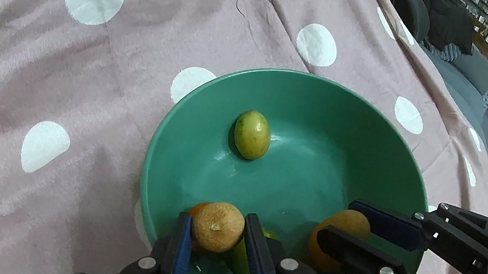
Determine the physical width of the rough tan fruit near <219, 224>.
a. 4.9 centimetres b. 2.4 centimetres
b.

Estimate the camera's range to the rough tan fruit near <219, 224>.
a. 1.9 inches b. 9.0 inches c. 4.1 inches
c.

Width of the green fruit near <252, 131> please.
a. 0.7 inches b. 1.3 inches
b.

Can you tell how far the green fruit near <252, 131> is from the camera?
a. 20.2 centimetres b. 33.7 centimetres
a.

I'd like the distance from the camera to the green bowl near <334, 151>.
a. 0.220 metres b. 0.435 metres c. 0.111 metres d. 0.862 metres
a.

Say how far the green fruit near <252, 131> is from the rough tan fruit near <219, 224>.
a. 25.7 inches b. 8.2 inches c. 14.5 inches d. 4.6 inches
d.

